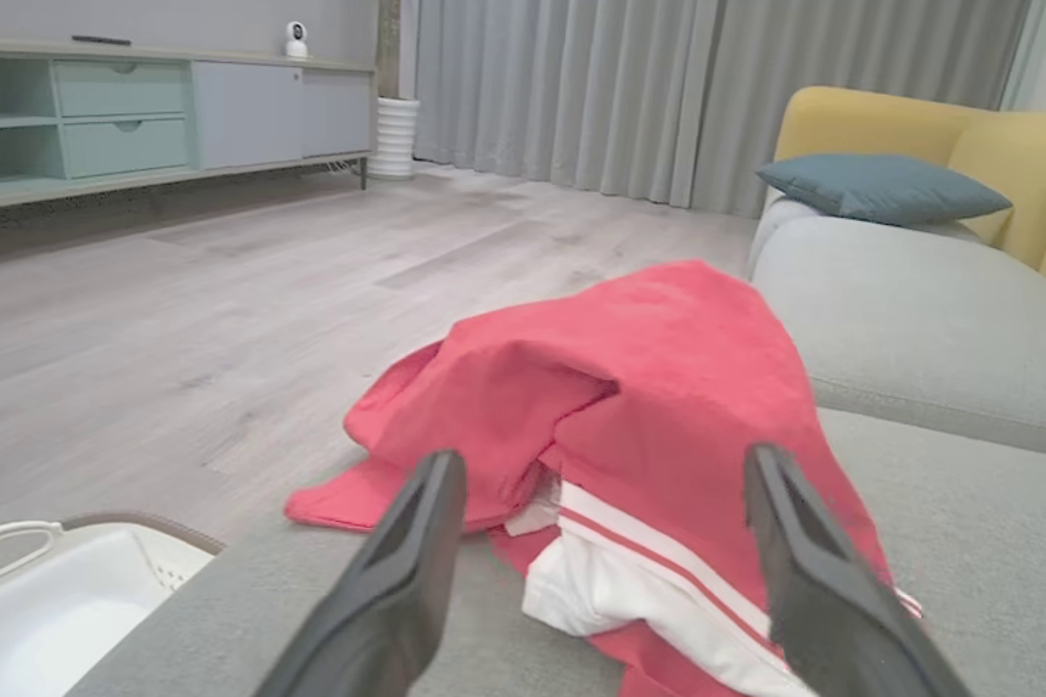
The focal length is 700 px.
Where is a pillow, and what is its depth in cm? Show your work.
Location: (883, 188)
Opposite edges: (761, 169), (1006, 207)
Span in pixels = √((1006 - 761)² + (207 - 169)²) = 248 px
Real span ≈ 63.2 cm
Depth = focal length · real span / span in pixels = 700 · 63.2 / 248 = 178.4 cm
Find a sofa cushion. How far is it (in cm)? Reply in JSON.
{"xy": [947, 343], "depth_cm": 78.0}
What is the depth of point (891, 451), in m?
0.48
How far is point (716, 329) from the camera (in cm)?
30.8
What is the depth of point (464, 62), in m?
3.83
